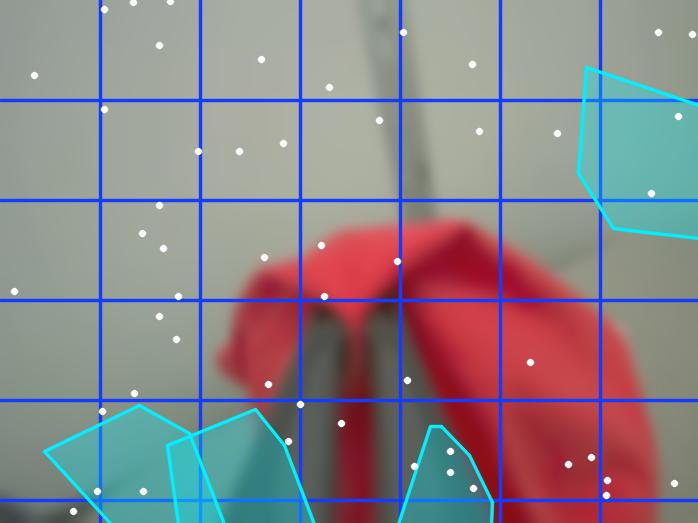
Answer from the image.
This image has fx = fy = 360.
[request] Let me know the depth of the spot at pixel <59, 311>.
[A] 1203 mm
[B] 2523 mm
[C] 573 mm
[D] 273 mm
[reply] [C]
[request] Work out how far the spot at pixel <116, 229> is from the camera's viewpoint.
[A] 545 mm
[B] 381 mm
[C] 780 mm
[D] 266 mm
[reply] [A]
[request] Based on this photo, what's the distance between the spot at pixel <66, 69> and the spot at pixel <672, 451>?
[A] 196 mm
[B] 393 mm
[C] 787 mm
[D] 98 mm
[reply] [C]
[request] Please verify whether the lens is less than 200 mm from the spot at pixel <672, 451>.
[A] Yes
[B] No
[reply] [B]
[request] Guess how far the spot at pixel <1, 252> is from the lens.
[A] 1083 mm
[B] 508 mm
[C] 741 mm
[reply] [B]
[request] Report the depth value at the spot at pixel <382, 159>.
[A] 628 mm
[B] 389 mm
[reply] [A]
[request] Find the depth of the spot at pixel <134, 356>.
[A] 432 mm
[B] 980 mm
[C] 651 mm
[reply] [C]
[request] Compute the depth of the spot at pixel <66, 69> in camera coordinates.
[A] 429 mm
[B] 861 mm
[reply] [A]
